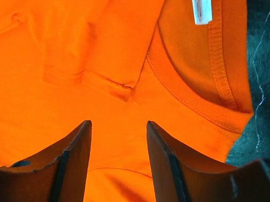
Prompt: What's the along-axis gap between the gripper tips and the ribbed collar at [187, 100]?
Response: 0.049 meters.

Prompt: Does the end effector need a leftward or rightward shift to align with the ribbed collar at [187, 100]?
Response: Right.

